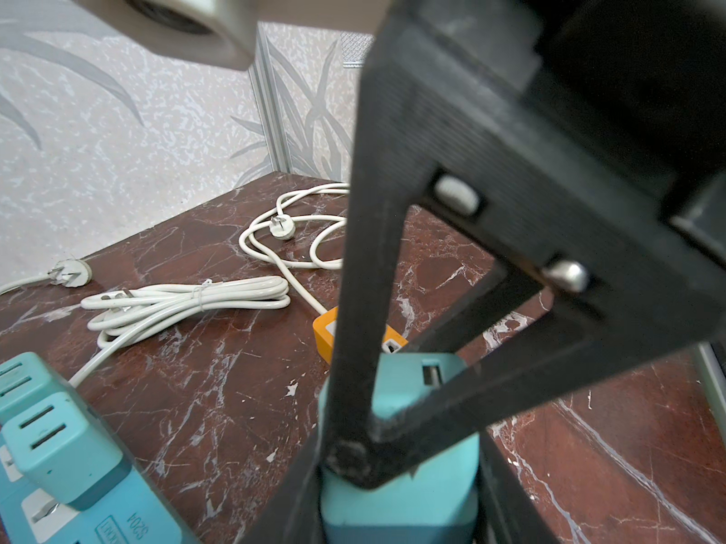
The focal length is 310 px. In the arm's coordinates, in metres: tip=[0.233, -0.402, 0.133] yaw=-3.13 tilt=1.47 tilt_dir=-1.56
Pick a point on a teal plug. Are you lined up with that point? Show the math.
Teal plug: at (68, 456)
Spot straight below the gripper: (404, 442)
Offset right in the image ≈ -0.168 m
Offset up in the image ≈ 0.027 m, ignoring height (the point only appears below the landing spot because of the viewpoint)
Image right, in the arm's axes = (cos(yaw), sin(yaw)) = (cos(-3.13), sin(-3.13)) = (-1.000, -0.012)
Image up, in the arm's axes = (-sin(yaw), cos(yaw)) = (0.012, -1.000)
Move = offset right * image right + offset up * image up = -0.168 * (-1.000, -0.012) + 0.027 * (0.012, -1.000) = (0.168, -0.025) m
Target = tip + move = (0.233, -0.402) + (0.168, -0.025) = (0.401, -0.427) m
Distance to move = sqrt(0.168^2 + (-0.025)^2) = 0.170 m
Lined up (within 0.02 m)? 0.170 >= 0.02, so no
